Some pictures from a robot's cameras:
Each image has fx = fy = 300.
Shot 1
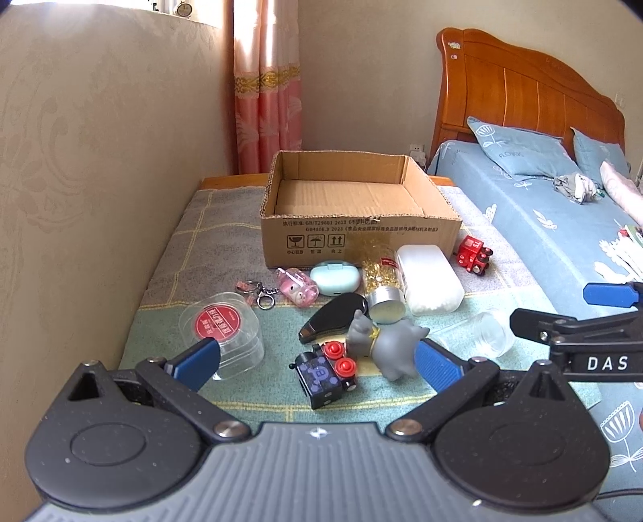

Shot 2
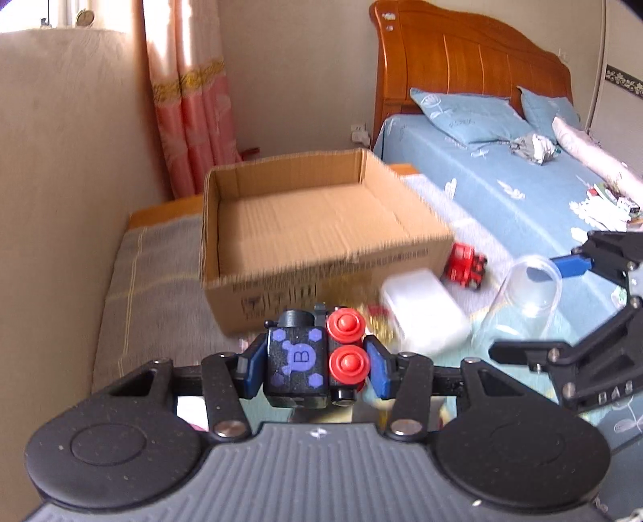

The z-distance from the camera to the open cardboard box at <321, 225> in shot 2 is 396mm.
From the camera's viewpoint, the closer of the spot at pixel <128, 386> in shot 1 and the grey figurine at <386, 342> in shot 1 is the spot at pixel <128, 386> in shot 1.
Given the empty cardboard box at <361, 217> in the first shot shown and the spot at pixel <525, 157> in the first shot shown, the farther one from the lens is the spot at pixel <525, 157> in the first shot shown.
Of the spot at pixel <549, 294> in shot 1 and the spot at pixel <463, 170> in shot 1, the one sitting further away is the spot at pixel <463, 170> in shot 1.
